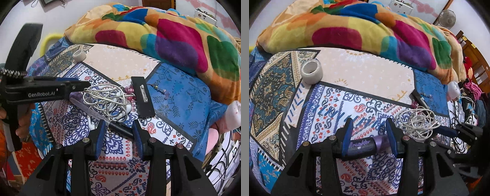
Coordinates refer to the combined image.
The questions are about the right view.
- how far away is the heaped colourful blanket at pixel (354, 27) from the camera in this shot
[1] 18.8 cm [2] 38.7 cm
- 1
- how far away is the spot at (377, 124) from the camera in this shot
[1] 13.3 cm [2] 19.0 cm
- 1
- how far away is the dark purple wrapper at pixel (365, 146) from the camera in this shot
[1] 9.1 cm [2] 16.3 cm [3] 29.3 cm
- 1
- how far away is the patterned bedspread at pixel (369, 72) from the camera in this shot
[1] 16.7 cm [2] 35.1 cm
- 1
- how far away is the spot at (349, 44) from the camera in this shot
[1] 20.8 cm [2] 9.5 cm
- 1
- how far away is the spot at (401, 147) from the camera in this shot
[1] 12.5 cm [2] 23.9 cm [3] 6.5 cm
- 3
